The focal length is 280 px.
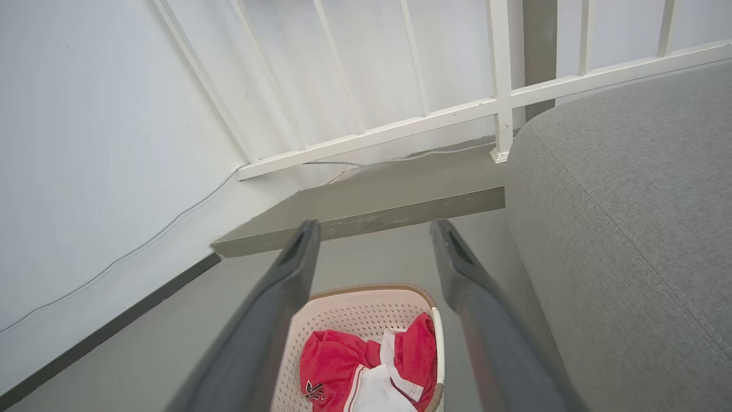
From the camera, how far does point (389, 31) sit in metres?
0.874

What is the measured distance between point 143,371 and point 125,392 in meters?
0.053

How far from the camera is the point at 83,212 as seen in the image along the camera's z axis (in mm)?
742

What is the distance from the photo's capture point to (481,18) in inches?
32.45

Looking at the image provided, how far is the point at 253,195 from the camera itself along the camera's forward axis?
3.290 feet

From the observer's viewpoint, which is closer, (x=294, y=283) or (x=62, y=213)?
(x=294, y=283)

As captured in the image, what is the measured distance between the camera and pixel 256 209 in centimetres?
102.5

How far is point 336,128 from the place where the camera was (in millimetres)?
1077

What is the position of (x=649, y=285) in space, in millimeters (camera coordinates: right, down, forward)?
(216, 63, 206)

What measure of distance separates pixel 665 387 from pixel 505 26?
2.381 feet

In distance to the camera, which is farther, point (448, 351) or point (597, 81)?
point (597, 81)

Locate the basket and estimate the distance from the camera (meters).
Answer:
[366, 312], 0.520 meters

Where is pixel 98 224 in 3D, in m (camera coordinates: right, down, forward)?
(-0.760, 0.060, 0.769)

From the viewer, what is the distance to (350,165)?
3.662 feet

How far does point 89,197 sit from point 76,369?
20.25 inches

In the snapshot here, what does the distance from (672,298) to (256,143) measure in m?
1.007

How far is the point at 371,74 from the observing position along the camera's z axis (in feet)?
3.133

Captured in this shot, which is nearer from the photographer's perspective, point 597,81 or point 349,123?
point 597,81
